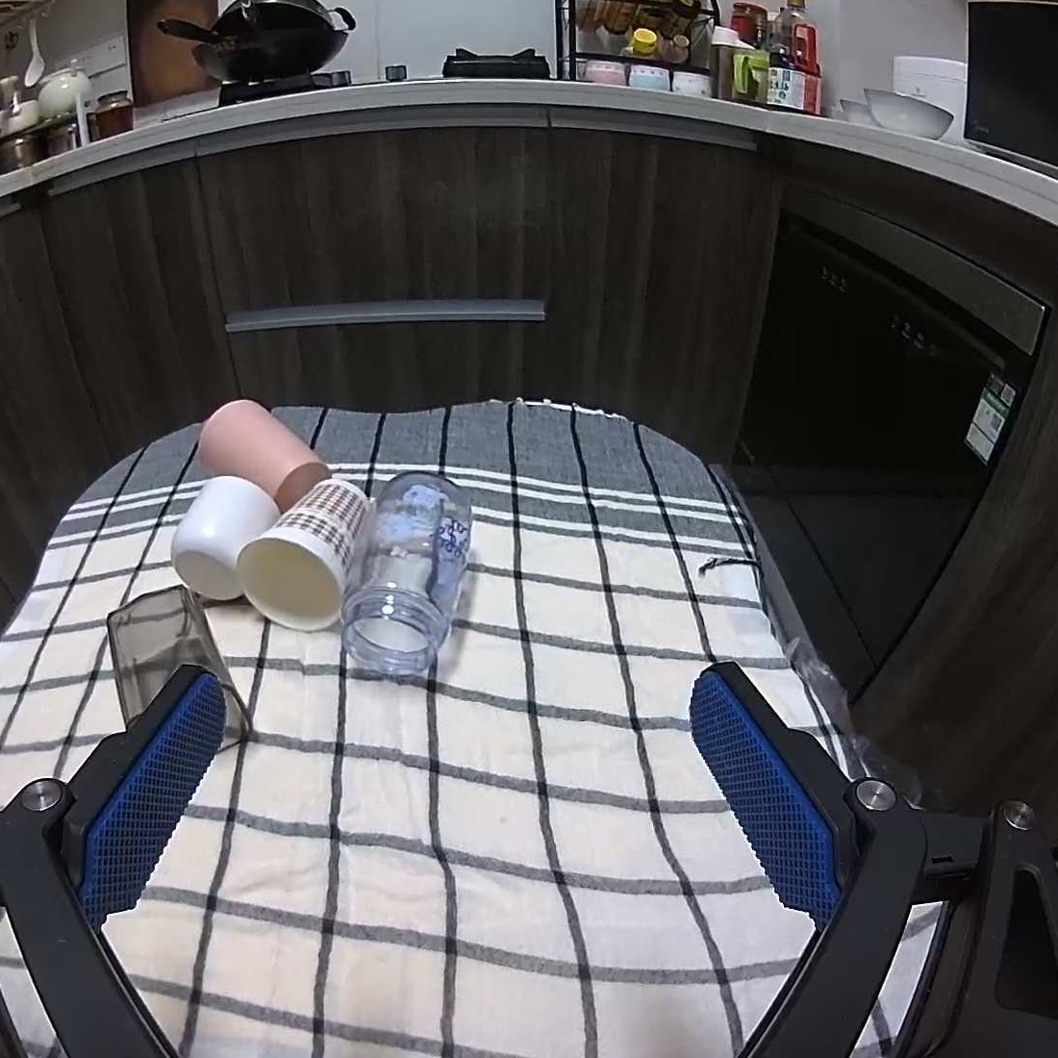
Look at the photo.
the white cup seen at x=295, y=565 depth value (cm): 34.6
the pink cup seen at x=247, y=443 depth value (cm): 43.9
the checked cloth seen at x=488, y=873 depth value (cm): 24.2
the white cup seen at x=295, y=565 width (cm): 5.8
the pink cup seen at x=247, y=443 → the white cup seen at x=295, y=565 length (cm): 14.1
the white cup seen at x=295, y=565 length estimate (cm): 9.7
